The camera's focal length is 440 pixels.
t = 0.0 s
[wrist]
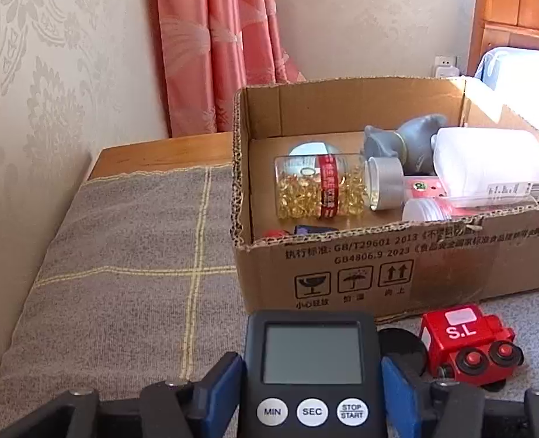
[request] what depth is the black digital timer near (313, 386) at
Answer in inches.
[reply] The z-distance from the camera to the black digital timer near (313, 386) is 5.1 inches.
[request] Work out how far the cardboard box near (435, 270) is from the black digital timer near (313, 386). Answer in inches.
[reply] The Euclidean distance from the cardboard box near (435, 270) to the black digital timer near (313, 386) measures 5.6 inches.
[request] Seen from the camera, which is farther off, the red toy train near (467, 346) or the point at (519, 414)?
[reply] Comparing the point at (519, 414) and the red toy train near (467, 346), the more distant object is the red toy train near (467, 346).
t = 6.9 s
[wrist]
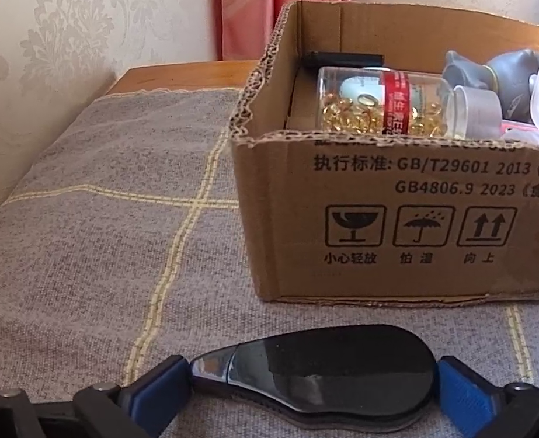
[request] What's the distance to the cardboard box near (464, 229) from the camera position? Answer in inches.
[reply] The cardboard box near (464, 229) appears at a camera distance of 5.6 inches.
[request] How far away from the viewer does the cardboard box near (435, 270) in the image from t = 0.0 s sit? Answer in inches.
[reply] The cardboard box near (435, 270) in the image from t = 0.0 s appears at a camera distance of 9.5 inches.
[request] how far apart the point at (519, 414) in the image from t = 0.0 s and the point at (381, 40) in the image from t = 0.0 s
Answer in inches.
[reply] Going straight from the point at (519, 414) in the image from t = 0.0 s to the point at (381, 40) in the image from t = 0.0 s covers 58.4 inches.
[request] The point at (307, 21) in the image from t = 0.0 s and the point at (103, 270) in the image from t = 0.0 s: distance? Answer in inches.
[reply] Straight-line distance, the point at (307, 21) in the image from t = 0.0 s to the point at (103, 270) in the image from t = 0.0 s: 48.7 inches.
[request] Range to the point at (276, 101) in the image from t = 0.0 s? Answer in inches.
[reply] The depth of the point at (276, 101) in the image from t = 0.0 s is 16.8 inches.
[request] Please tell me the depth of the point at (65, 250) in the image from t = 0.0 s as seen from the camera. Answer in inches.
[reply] The point at (65, 250) in the image from t = 0.0 s is at a depth of 13.7 inches.
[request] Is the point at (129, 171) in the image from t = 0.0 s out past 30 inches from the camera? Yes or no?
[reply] no
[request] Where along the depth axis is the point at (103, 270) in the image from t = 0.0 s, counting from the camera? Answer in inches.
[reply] The distance from the camera to the point at (103, 270) in the image from t = 0.0 s is 12.5 inches.
